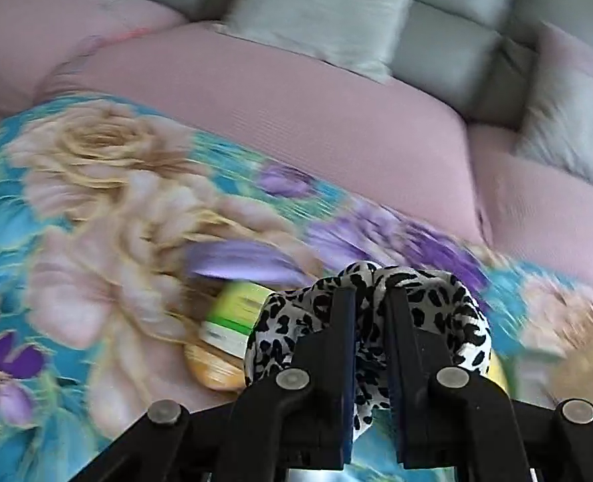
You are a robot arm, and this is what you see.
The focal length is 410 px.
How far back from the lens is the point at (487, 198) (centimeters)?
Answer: 63.5 cm
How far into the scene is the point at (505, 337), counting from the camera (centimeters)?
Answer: 36.3 cm
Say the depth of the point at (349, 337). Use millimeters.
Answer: 92 mm
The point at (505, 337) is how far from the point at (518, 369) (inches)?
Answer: 1.7 in
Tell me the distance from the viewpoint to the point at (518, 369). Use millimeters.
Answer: 328 mm
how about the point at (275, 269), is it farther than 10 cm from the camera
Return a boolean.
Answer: True
